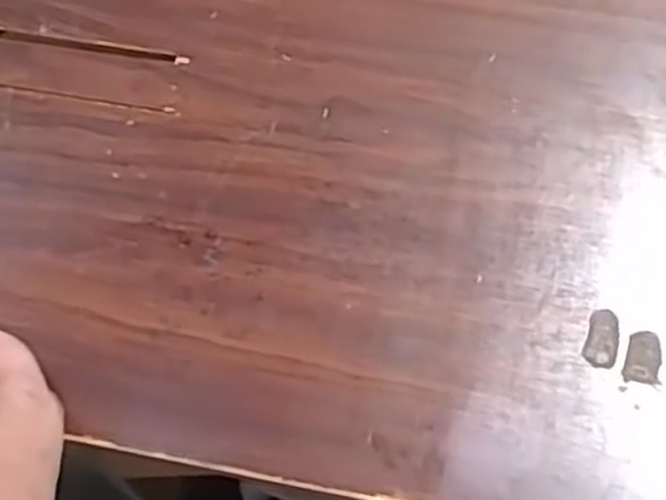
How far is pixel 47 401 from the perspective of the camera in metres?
0.55

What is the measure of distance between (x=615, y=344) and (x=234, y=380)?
0.28 m

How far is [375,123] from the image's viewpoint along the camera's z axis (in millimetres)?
721

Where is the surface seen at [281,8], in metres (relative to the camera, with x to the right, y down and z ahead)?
(-0.047, -0.222, 0.778)

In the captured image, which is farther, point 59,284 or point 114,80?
point 114,80

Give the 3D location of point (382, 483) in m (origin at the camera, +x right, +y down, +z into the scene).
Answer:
(0.034, 0.161, 0.583)

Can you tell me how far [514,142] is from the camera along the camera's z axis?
703mm

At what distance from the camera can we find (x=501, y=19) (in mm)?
770

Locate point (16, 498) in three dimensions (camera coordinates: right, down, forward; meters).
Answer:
(-0.174, 0.136, 0.459)

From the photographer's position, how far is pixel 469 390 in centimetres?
60.9

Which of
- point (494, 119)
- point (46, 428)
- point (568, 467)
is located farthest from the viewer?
point (494, 119)

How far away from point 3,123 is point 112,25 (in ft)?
0.45

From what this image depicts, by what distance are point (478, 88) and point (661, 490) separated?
0.35 metres

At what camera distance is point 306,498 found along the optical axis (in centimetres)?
97.9

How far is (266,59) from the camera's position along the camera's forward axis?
0.75 meters

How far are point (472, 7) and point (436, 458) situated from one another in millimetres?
414

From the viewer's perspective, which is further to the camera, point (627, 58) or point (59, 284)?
point (627, 58)

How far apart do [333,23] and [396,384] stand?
0.34 metres

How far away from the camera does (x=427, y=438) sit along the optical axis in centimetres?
59.6

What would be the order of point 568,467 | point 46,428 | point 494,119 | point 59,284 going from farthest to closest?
point 494,119, point 59,284, point 568,467, point 46,428

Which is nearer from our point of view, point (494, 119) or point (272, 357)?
point (272, 357)

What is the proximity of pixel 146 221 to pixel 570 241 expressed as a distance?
336mm

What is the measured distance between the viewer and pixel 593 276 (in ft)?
2.14
